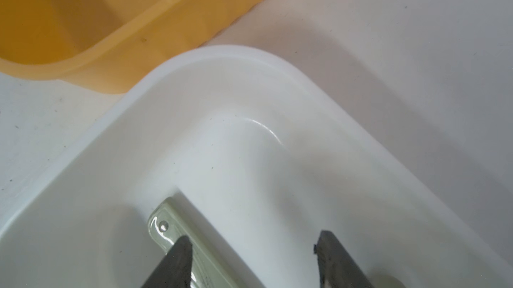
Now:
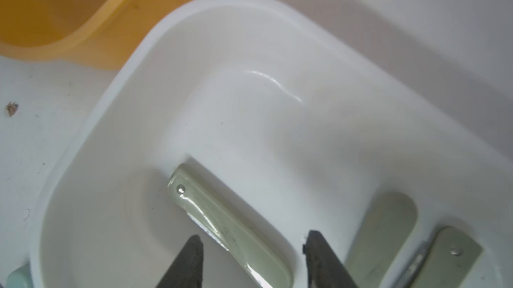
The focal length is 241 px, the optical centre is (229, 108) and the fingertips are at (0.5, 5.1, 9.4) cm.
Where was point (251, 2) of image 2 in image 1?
[259, 58]
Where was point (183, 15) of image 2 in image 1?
[192, 59]
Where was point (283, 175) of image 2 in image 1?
[274, 228]
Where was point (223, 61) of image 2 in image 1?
[224, 103]
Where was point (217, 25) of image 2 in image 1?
[223, 73]
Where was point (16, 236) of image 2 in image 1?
out of view
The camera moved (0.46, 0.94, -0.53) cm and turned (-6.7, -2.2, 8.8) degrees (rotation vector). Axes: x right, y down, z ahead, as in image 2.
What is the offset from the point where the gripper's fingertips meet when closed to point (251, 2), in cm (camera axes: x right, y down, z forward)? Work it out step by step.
In image 1: (259, 58)
Lens distortion: small, but non-square pixels can throw off triangulation
Estimated depth ≈ 10.4 cm
Right of the camera ≈ 0.9 cm
Down from the camera ≈ -4.3 cm
Offset = (right, down, depth) − fingertips = (0.9, -4.3, 10.4) − (0.5, 5.1, 9.4) = (0.4, -9.4, 1.0) cm
Between the fingers? no
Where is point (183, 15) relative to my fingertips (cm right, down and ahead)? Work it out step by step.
In image 1: (192, 59)
Lens distortion: small, but non-square pixels can throw off triangulation
Estimated depth ≈ 10.7 cm
Right of the camera ≈ -2.1 cm
Down from the camera ≈ -3.8 cm
Offset = (right, down, depth) − fingertips = (-2.1, -3.8, 10.7) − (0.5, 5.1, 9.4) = (-2.6, -8.9, 1.3) cm
Between the fingers? no
